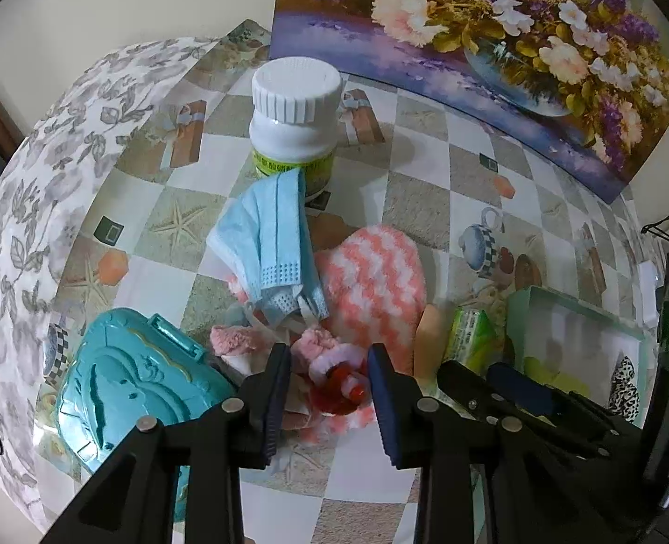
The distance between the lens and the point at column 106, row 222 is 184 millimetres.
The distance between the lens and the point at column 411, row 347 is 173 millimetres.
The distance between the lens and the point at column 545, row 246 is 249 millimetres.
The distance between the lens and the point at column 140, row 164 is 206 millimetres.
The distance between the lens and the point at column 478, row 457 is 60 millimetres.
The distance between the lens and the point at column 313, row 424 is 135 millimetres.
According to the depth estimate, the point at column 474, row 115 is 303 millimetres from the camera.
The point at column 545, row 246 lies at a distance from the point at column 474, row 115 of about 191 millimetres.
